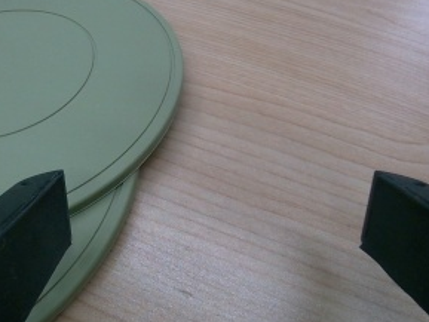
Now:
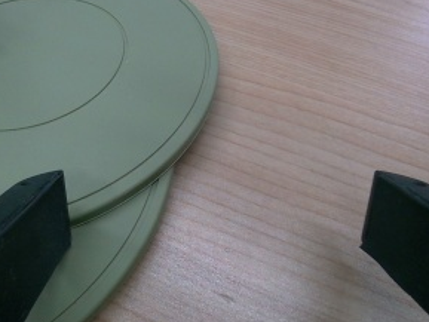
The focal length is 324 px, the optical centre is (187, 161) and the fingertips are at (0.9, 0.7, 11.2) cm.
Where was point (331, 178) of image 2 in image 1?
[289, 179]
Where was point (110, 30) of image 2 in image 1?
[80, 41]
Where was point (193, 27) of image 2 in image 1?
[160, 38]
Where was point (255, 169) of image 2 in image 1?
[217, 172]
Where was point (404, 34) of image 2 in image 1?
[364, 42]
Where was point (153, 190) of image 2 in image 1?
[118, 193]
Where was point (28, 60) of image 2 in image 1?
[1, 71]
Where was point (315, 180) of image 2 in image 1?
[273, 181]
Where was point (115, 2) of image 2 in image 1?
[85, 14]
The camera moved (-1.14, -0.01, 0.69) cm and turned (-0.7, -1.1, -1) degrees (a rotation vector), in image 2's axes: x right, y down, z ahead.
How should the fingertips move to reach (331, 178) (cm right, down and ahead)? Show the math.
In image 1: (289, 179)
Lens distortion: small
With the camera's turn undone = (289, 179) rotated by (0.7, 1.1, 1) degrees = (296, 177)
Parallax in x = 296 - 331 = -35 px
Pixels from centre = 296 - 187 = 109 px
Depth = (focal length × move right - pixels from centre × move ahead) / parallax = (324 × (-1.14) - 109 × 0.69) / (-35) = (-369.36 - 75.21) / (-35) = -444.57 / (-35) = 12.7 cm
Right of the camera = (x - centre x) × depth / focal length = (331 - 187) × 12.7 / 324 = 5.6 cm
Down from the camera = (y - centre y) × depth / focal length = (178 - 161) × 12.7 / 324 = 0.7 cm
Offset = (right, down, depth) - fingertips = (5.6, 0.7, 12.7) - (0.9, 0.7, 11.2) = (4.7, 0.0, 1.5) cm
Would closing now pinch that exact spot? maybe
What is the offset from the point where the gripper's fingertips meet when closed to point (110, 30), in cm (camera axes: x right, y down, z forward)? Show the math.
In image 1: (80, 41)
Lens distortion: small
With the camera's turn undone = (80, 41) rotated by (0.7, 1.1, 1) degrees = (89, 35)
Parallax in x = 89 - 110 = -21 px
Pixels from centre = 89 - 187 = -98 px
Depth = (focal length × move right - pixels from centre × move ahead) / parallax = (324 × (-1.14) - (-98) × 0.69) / (-21) = (-369.36 - (-67.62)) / (-21) = -301.74 / (-21) = 14.4 cm
Right of the camera = (x - centre x) × depth / focal length = (110 - 187) × 14.4 / 324 = -3.4 cm
Down from the camera = (y - centre y) × depth / focal length = (30 - 161) × 14.4 / 324 = -5.8 cm
Offset = (right, down, depth) - fingertips = (-3.4, -5.8, 14.4) - (0.9, 0.7, 11.2) = (-4.3, -6.5, 3.2) cm
Would closing now pinch that exact spot? no
